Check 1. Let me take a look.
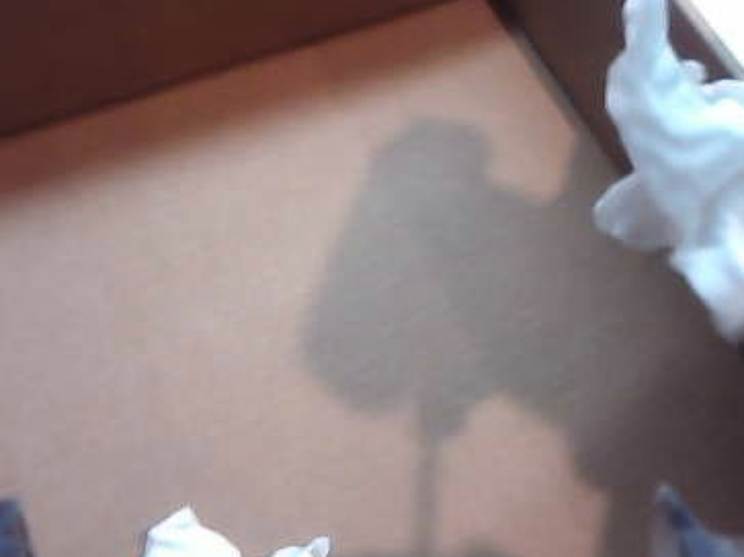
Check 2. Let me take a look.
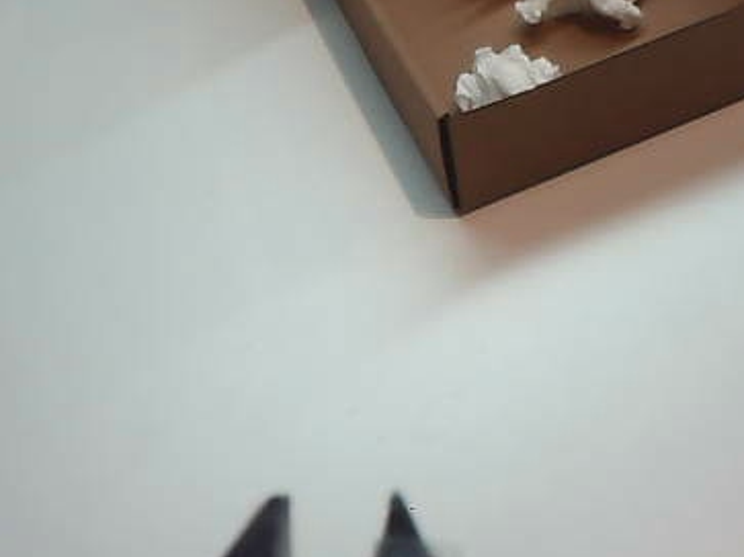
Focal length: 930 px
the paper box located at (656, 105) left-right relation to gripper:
right
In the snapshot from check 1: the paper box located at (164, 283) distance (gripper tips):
15 centimetres
